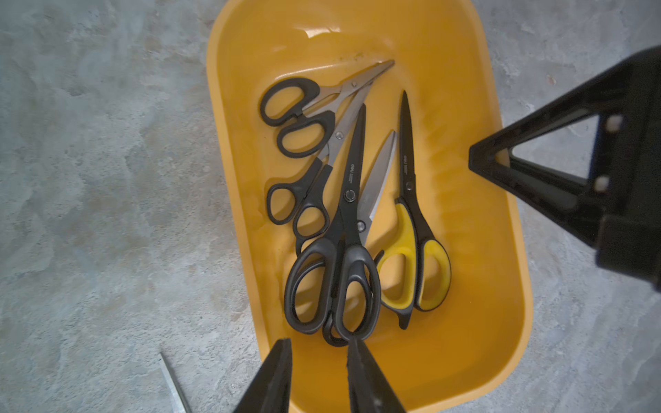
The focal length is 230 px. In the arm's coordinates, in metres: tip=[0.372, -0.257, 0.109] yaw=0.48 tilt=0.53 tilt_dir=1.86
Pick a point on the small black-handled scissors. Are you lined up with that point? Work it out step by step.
Small black-handled scissors: pixel (345, 260)
Going straight down, the gripper lands at: (313, 285)
Gap right in the image ≈ 0.021 m
Gap up in the image ≈ 0.022 m
Image right, in the arm's axes = (cos(yaw), sin(yaw)) = (cos(0.48), sin(0.48)) = (0.887, 0.462)
Image up, in the arm's axes = (-sin(yaw), cos(yaw)) = (-0.462, 0.887)
Move = gap right × image right + gap up × image up = 0.021 × (0.887, 0.462) + 0.022 × (-0.462, 0.887) = (0.008, 0.029) m
New position = tip + move = (0.372, -0.257) + (0.008, 0.029) = (0.380, -0.228) m
Length of the move = √(0.008² + 0.029²) = 0.030 m
Lined up (within 0.02 m)? 0.030 ≥ 0.02, so no
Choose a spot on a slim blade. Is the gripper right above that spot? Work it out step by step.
Slim blade: pixel (368, 204)
Going straight down, the gripper lands at: (313, 285)
Gap right in the image ≈ 0.045 m
Gap up in the image ≈ 0.060 m
Image right, in the arm's axes = (cos(yaw), sin(yaw)) = (cos(0.48), sin(0.48)) = (0.887, 0.462)
Image up, in the arm's axes = (-sin(yaw), cos(yaw)) = (-0.462, 0.887)
Move = gap right × image right + gap up × image up = 0.045 × (0.887, 0.462) + 0.060 × (-0.462, 0.887) = (0.012, 0.074) m
New position = tip + move = (0.372, -0.257) + (0.012, 0.074) = (0.384, -0.183) m
Length of the move = √(0.012² + 0.074²) = 0.075 m
Lined up (within 0.02 m)? 0.075 ≥ 0.02, so no
